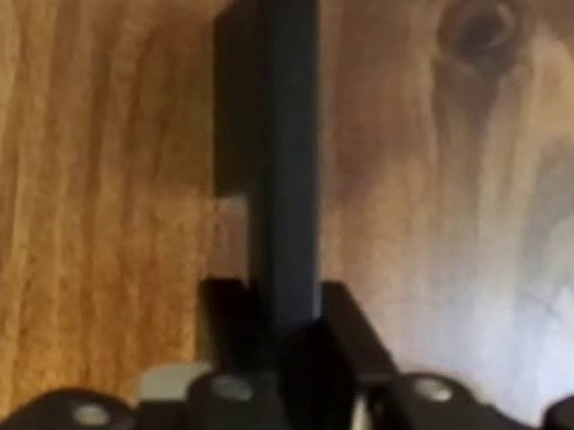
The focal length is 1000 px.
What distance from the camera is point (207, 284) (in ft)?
0.540

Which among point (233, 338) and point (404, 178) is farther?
point (404, 178)

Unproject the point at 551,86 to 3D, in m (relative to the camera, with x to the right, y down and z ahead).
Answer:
(0.051, -0.026, 0.217)

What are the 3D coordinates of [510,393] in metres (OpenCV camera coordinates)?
(0.043, 0.035, 0.210)

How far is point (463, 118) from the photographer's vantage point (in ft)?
0.697

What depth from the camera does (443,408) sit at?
0.422 feet

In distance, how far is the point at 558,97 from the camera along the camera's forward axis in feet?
0.711

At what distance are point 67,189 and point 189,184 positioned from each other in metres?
0.024

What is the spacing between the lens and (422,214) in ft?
0.689

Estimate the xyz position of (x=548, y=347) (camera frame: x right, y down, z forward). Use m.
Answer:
(0.050, 0.026, 0.212)

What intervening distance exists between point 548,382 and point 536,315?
0.013 meters

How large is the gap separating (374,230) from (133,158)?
0.050m

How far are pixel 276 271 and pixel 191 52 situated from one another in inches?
2.54

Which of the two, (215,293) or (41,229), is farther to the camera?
(41,229)

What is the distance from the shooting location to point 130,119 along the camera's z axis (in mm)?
199

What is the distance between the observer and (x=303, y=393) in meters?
0.161

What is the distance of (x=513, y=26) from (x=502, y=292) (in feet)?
0.175

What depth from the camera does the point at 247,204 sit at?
16.7 cm

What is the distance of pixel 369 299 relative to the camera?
207 millimetres
